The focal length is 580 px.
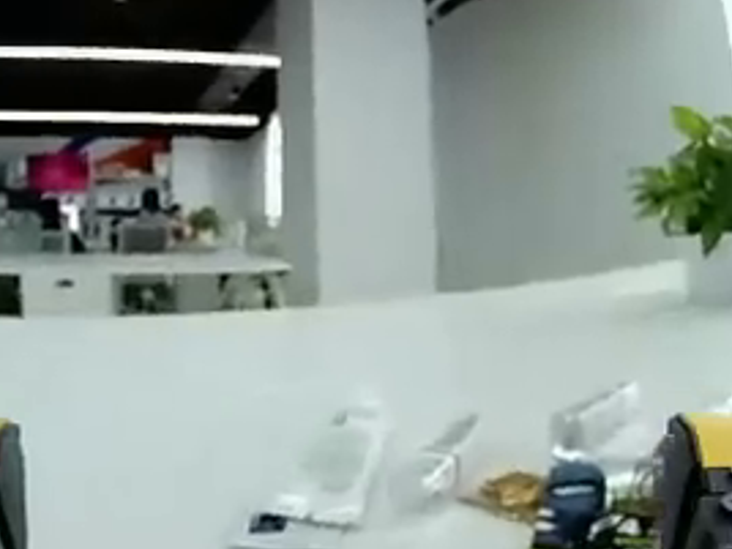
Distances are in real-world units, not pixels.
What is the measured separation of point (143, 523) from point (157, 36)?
4.55m

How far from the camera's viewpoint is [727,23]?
2.03 m

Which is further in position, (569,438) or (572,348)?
(572,348)

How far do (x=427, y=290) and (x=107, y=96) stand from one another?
361.8cm

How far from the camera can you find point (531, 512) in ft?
1.08

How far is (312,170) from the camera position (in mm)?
3042

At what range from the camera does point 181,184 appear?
4.89 metres

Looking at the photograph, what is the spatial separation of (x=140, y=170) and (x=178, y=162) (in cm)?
42.4

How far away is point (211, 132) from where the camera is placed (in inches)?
196.08

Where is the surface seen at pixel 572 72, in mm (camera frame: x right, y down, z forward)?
(1141, -1053, 2865)

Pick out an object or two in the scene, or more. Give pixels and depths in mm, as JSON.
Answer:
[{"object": "flat white packet", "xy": [326, 471], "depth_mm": 386}, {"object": "potted plant", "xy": [725, 198], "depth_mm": 890}]

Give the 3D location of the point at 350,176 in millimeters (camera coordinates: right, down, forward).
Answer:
(-80, -528, 3086)

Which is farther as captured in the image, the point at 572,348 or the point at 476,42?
the point at 476,42

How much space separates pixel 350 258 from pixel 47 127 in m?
3.53

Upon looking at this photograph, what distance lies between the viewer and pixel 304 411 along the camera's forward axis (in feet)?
1.79

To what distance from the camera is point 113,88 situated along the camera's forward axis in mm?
4778

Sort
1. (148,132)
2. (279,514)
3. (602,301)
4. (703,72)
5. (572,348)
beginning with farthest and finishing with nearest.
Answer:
1. (148,132)
2. (703,72)
3. (602,301)
4. (572,348)
5. (279,514)

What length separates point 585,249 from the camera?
2914mm
